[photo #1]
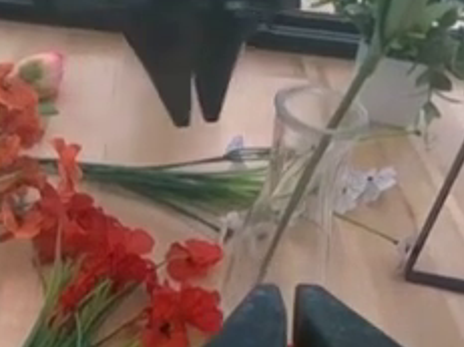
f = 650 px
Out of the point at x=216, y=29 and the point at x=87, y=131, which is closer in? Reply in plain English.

The point at x=216, y=29 sits closer.

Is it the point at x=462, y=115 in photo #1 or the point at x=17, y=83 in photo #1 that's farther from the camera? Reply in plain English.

My answer is the point at x=462, y=115 in photo #1.

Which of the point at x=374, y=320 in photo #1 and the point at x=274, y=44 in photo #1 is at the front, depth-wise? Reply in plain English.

The closer one is the point at x=374, y=320 in photo #1.

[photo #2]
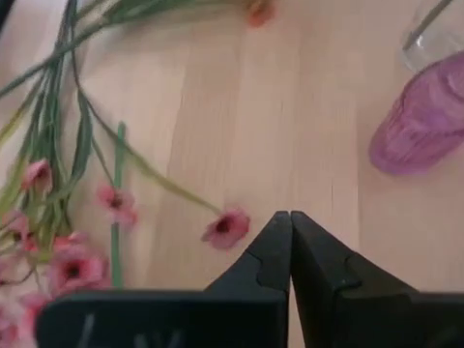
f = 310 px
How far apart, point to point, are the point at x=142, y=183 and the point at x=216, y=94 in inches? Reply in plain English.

My estimate is 3.6 inches.

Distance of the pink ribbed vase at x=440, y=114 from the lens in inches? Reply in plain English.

Maybe 6.1 inches.

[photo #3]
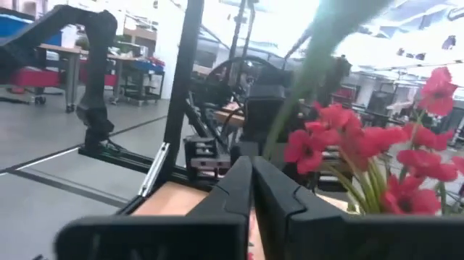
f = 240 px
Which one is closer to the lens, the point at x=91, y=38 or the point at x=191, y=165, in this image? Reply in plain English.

The point at x=191, y=165 is the nearer one.

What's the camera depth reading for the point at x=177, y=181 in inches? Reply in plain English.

The point at x=177, y=181 sits about 25.8 inches away.

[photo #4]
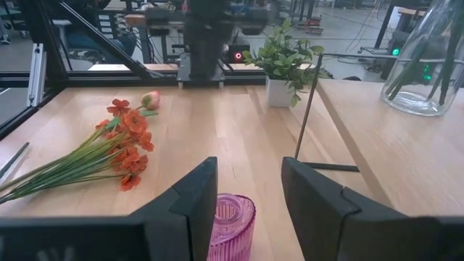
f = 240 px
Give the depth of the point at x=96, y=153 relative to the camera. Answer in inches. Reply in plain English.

Around 13.5 inches.

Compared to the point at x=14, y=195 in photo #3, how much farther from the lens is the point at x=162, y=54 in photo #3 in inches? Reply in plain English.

Estimated 117.8 inches.

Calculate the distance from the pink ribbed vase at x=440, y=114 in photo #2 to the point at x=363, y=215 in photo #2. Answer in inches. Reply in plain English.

3.3 inches

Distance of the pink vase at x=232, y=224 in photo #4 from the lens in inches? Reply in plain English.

That's 8.0 inches.

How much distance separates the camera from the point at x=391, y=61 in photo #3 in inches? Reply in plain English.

Around 151.6 inches.

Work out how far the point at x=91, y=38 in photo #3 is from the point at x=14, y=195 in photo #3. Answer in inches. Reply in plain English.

~62.3 inches

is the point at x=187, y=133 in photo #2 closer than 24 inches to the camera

yes

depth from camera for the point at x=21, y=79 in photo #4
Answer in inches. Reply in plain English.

It's about 22.7 inches away.

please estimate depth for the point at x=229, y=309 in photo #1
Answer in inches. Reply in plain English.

Looks like 15.5 inches.

